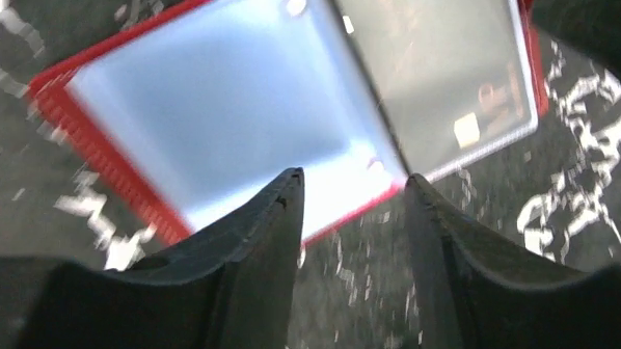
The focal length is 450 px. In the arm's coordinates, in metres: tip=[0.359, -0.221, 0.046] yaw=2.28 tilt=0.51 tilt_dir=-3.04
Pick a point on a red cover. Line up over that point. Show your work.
Red cover: pixel (57, 104)
Spot straight below the gripper: (338, 155)
Error right in the picture ≈ -0.085 m
Error up in the picture ≈ 0.030 m
Picture right, in the arm's axes = (cos(yaw), sin(yaw)) = (cos(2.28), sin(2.28)) = (-0.651, 0.759)
Picture up, in the arm's axes = (-sin(yaw), cos(yaw)) = (-0.759, -0.651)
Move = error right × picture right + error up × picture up = -0.085 × (-0.651, 0.759) + 0.030 × (-0.759, -0.651) = (0.033, -0.084) m
New position = tip + move = (0.359, -0.221) + (0.033, -0.084) = (0.392, -0.305) m
Distance to move = √(0.033² + (-0.084)²) = 0.090 m
Lined up to begin with (within 0.02 m)? 0.090 ≥ 0.02, so no
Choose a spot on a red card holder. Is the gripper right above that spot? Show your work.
Red card holder: pixel (149, 97)
Spot straight below the gripper: (338, 155)
Error right in the picture ≈ -0.058 m
Error up in the picture ≈ 0.030 m
Picture right, in the arm's axes = (cos(yaw), sin(yaw)) = (cos(2.28), sin(2.28)) = (-0.651, 0.759)
Picture up, in the arm's axes = (-sin(yaw), cos(yaw)) = (-0.759, -0.651)
Move = error right × picture right + error up × picture up = -0.058 × (-0.651, 0.759) + 0.030 × (-0.759, -0.651) = (0.015, -0.064) m
New position = tip + move = (0.359, -0.221) + (0.015, -0.064) = (0.374, -0.285) m
Distance to move = √(0.015² + (-0.064)²) = 0.066 m
Lined up (within 0.02 m)? 0.066 ≥ 0.02, so no
